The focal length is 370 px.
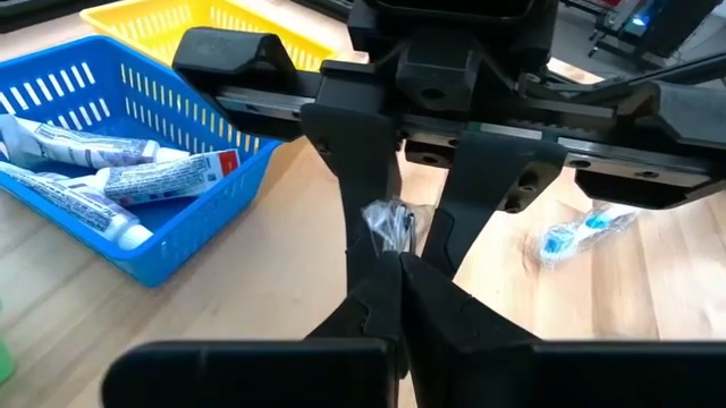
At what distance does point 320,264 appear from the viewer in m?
0.236

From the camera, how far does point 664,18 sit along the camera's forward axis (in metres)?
3.007

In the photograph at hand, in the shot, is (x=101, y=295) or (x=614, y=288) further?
(x=614, y=288)

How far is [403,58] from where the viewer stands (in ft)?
0.366

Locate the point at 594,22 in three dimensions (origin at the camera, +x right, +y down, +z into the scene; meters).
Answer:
(2.333, -1.891, 3.705)

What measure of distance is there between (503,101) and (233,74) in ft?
0.292

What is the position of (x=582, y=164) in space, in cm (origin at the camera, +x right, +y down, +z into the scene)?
(7.4, -1.5, 12.5)

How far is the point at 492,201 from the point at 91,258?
21.5 centimetres

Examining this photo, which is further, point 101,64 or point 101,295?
point 101,64

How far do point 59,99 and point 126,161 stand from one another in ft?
0.205

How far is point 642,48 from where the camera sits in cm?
322.7

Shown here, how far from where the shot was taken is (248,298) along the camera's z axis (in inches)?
8.29

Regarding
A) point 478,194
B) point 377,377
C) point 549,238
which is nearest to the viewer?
point 377,377

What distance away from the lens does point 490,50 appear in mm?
113

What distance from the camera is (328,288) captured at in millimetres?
227

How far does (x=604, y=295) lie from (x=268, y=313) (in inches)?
9.70

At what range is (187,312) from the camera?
197 mm
